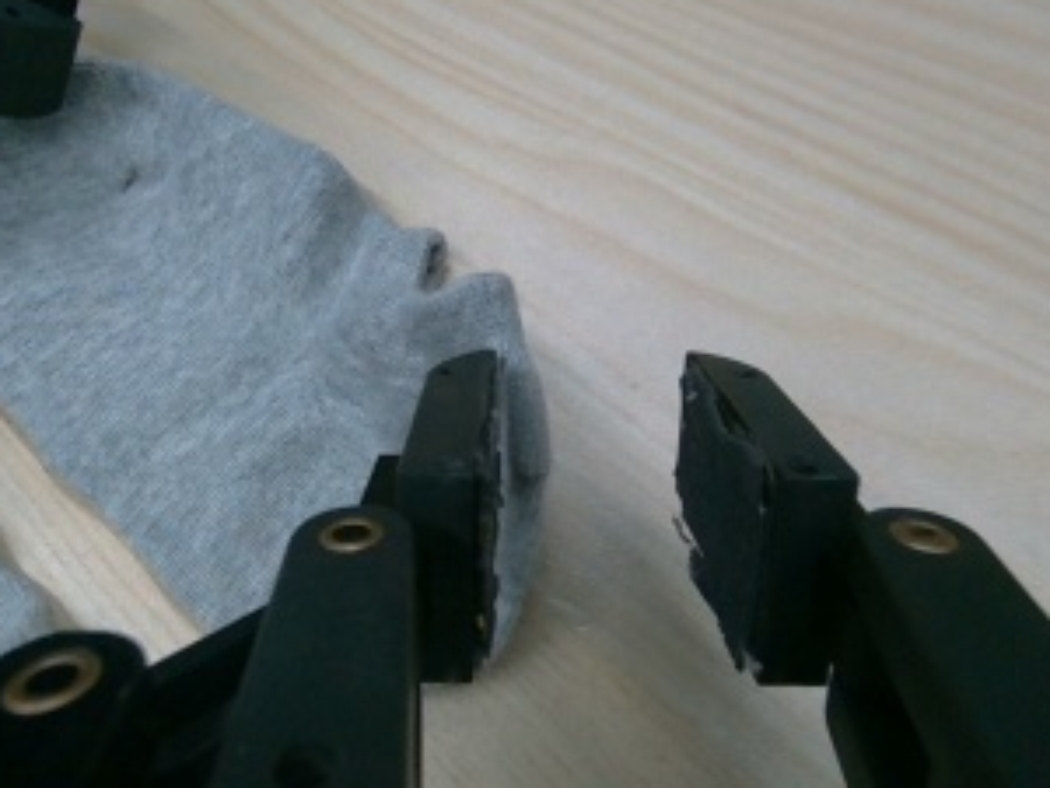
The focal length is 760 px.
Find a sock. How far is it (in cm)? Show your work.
Location: (197, 316)
Endpoints: (116, 526), (352, 182)
Size in pixels = sqrt((352 - 116)^2 + (526 - 182)^2) = 417 px
True size ≈ 8.1 cm
Depth = focal length * true size / size in pixels = 760 * 8.1 / 417 = 14.8 cm
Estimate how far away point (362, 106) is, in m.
0.180
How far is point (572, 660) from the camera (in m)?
0.117
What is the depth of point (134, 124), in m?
0.179
